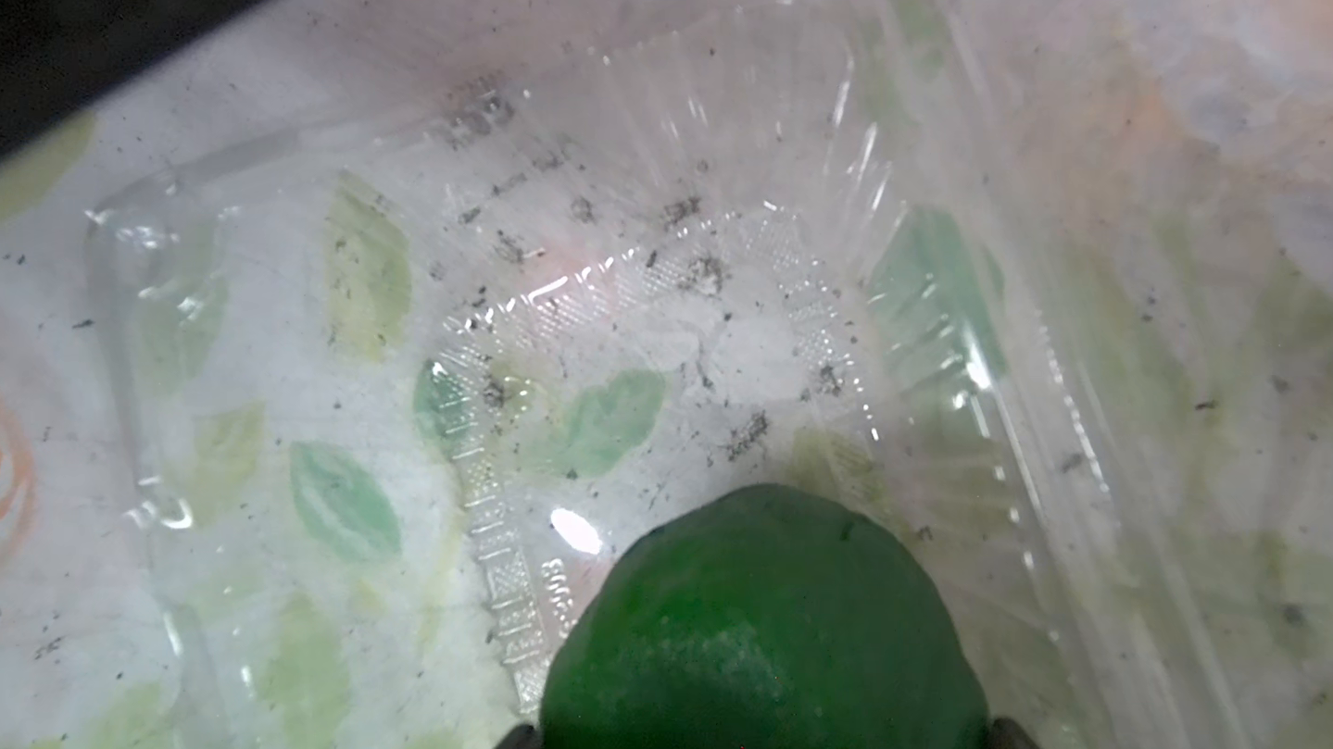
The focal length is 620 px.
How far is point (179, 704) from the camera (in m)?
0.15
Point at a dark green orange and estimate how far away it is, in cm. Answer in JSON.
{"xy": [760, 700], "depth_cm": 8.1}
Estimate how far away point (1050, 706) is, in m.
0.13
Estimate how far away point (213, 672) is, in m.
0.15
